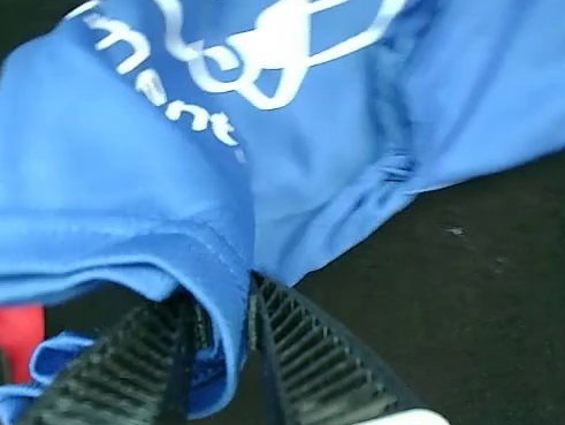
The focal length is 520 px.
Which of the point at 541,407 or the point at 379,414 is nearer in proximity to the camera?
the point at 379,414

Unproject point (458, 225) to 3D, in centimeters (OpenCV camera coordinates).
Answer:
(8.3, 0.6, 24.6)

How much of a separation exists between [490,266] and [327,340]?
17.0cm

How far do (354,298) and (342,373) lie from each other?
167mm

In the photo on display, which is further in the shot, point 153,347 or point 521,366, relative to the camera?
point 521,366

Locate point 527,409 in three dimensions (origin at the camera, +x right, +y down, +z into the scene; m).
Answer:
(0.121, 0.097, 0.258)

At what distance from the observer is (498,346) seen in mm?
255

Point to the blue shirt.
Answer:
(297, 113)

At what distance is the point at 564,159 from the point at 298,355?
19.0cm

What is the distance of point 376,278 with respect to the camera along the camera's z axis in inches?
10.06

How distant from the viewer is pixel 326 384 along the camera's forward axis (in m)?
0.093

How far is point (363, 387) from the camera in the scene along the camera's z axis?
9.1 cm

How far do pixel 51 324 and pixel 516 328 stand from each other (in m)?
0.240

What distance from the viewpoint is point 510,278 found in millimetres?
248

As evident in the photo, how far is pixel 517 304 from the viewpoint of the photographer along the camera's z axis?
25.0 cm

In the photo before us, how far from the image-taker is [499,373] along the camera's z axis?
25.7 cm

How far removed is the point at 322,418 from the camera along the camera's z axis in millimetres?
85

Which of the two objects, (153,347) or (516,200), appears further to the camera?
(516,200)
